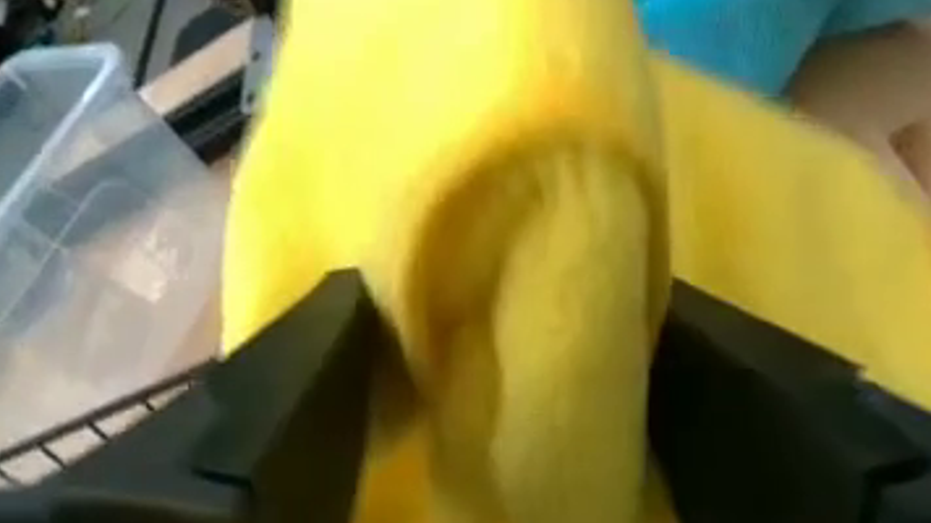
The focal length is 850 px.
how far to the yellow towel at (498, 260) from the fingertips I estimate 0.025 meters.
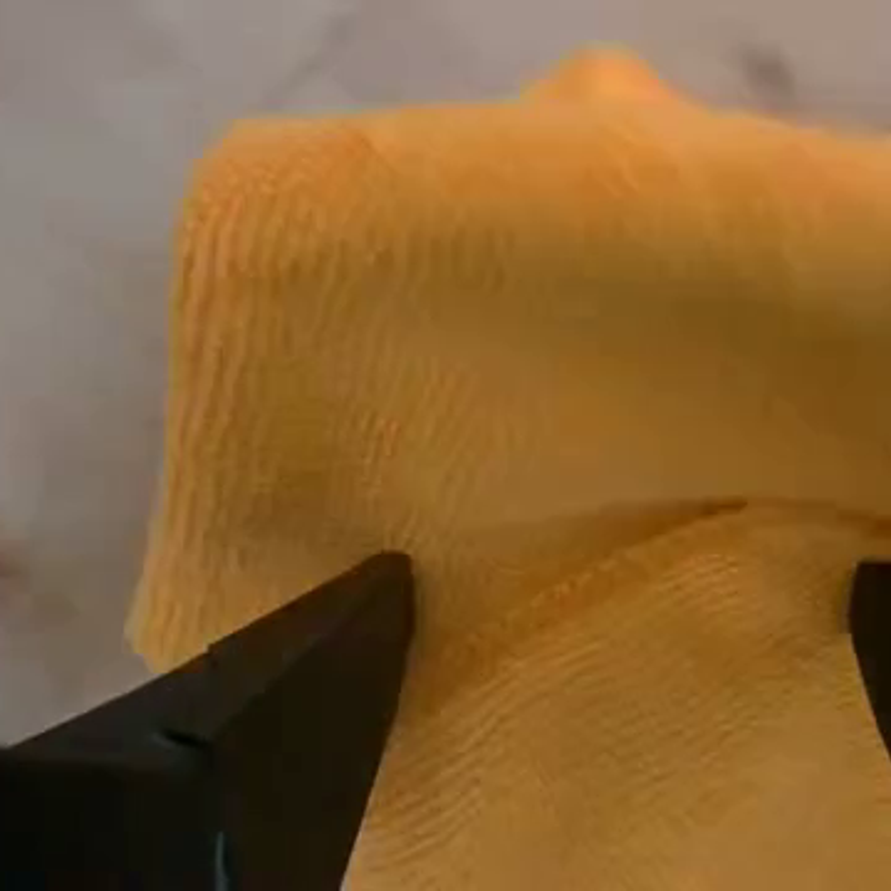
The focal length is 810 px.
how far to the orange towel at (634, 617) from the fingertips I estimate 0.006 meters.
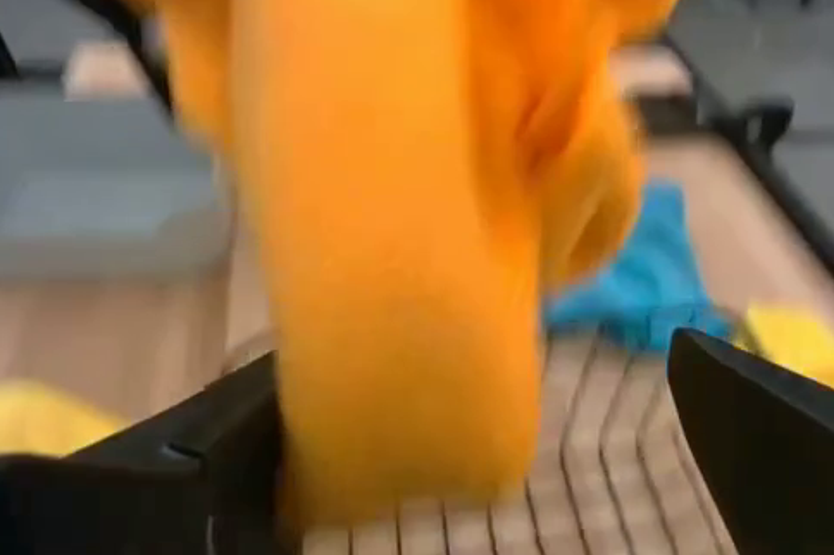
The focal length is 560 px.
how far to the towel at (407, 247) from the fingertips I estimate 0.048 meters.
